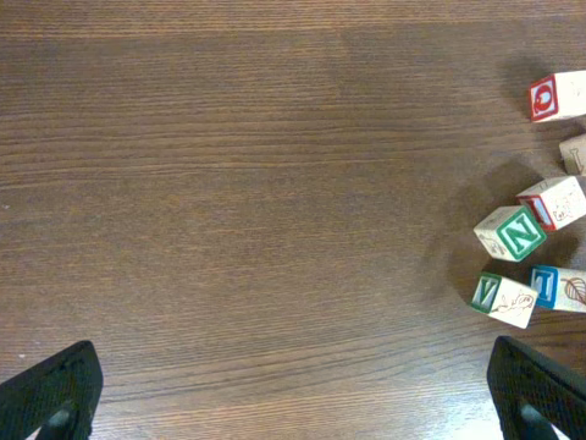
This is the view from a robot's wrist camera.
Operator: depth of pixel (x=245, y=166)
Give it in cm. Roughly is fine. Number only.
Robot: 30
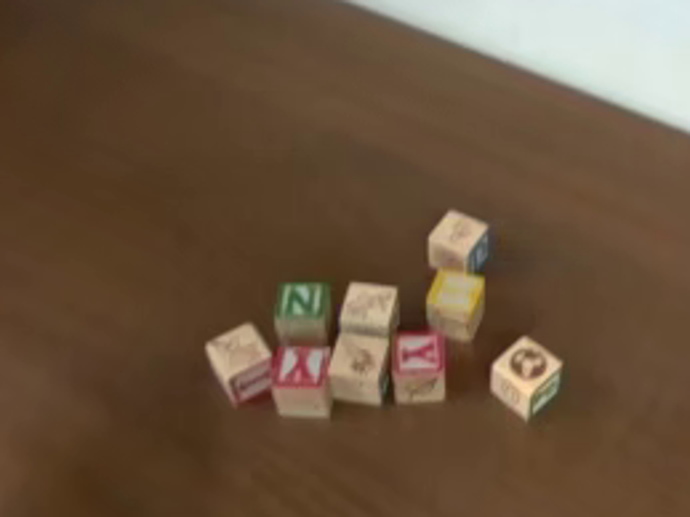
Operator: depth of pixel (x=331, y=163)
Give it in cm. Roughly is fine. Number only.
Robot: 68
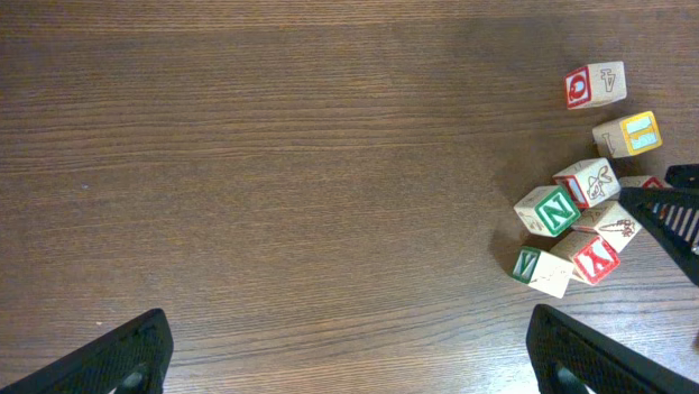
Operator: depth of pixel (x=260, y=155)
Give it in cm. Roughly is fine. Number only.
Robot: 30
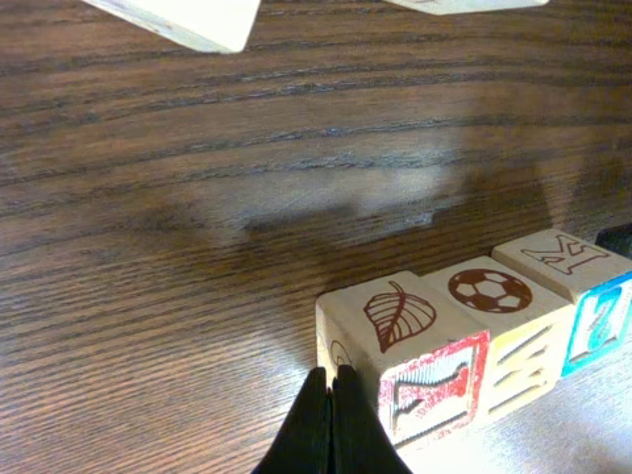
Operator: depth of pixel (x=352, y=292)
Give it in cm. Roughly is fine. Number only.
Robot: 11
